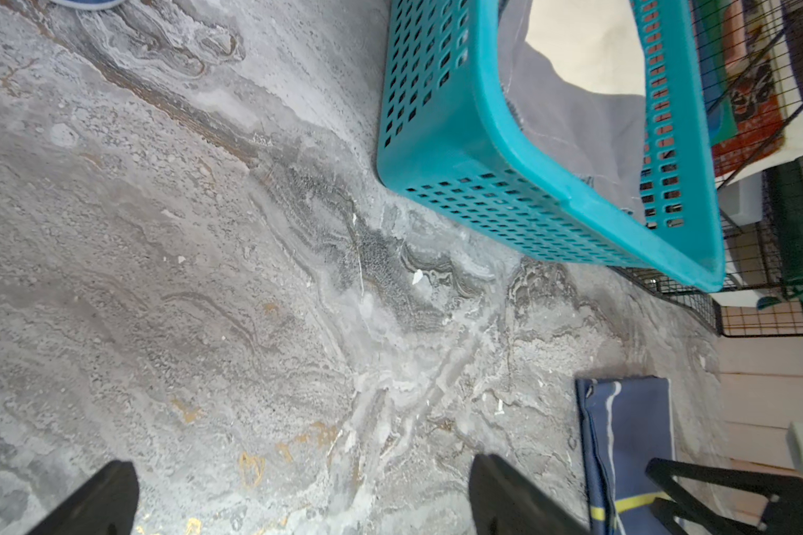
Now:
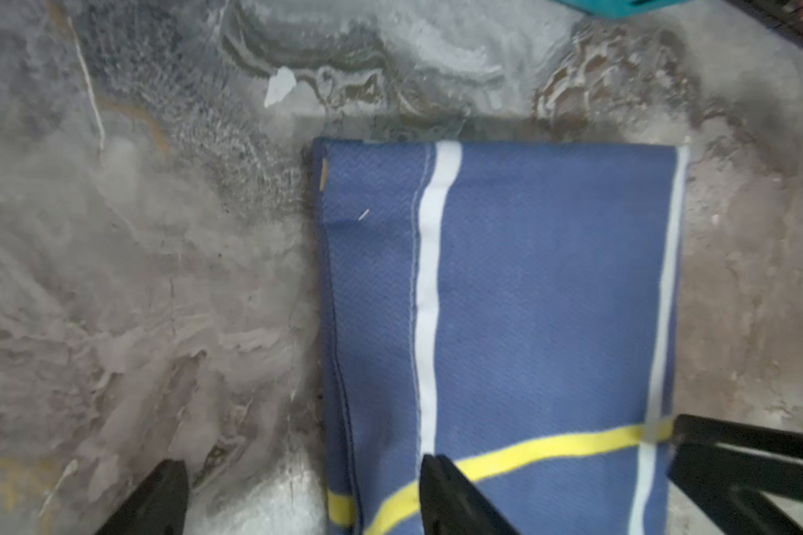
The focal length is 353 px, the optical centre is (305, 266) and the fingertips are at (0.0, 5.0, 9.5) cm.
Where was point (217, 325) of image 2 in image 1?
[393, 377]
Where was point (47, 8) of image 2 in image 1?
[352, 242]
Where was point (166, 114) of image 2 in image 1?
[382, 284]
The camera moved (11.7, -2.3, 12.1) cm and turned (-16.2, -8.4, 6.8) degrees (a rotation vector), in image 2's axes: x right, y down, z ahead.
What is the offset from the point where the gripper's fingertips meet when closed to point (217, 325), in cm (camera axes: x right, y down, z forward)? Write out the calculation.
Match in image 1: (393, 377)
Lens distortion: small
With the camera's turn undone = (393, 377) rotated by (16.2, 8.4, -6.8) degrees = (452, 262)
Shift in x = 452 - 217 = 235 px
Pixels from centre = 452 - 305 = 147 px
Depth = (focal length * move right - pixels from centre * move ahead) / shift = (353 * 11.7 - 147 * 12.1) / 235 = (4130.1 - 1778.7) / 235 = 2351.4 / 235 = 10.0 cm
Right of the camera = (x - centre x) * depth / focal length = (217 - 305) * 10.0 / 353 = -2.5 cm
Down from the camera = (y - centre y) * depth / focal length = (325 - 266) * 10.0 / 353 = 1.7 cm
Offset = (right, down, depth) - fingertips = (-2.5, 1.7, 10.0) - (0.0, 5.0, 9.5) = (-2.5, -3.3, 0.5) cm
Between the fingers? no
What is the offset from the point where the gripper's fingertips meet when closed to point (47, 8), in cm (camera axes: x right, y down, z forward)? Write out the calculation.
Match in image 1: (352, 242)
Lens distortion: small
With the camera's turn undone = (352, 242) rotated by (16.2, 8.4, -6.8) degrees = (401, 125)
Shift in x = 401 - 47 = 354 px
Pixels from centre = 401 - 305 = 96 px
Depth = (focal length * move right - pixels from centre * move ahead) / shift = (353 * 11.7 - 96 * 12.1) / 354 = (4130.1 - 1161.6) / 354 = 2968.5 / 354 = 8.4 cm
Right of the camera: about -6.1 cm
Down from the camera: about -5.8 cm
Offset = (right, down, depth) - fingertips = (-6.1, -5.8, 8.4) - (0.0, 5.0, 9.5) = (-6.1, -10.8, -1.1) cm
Between the fingers? no
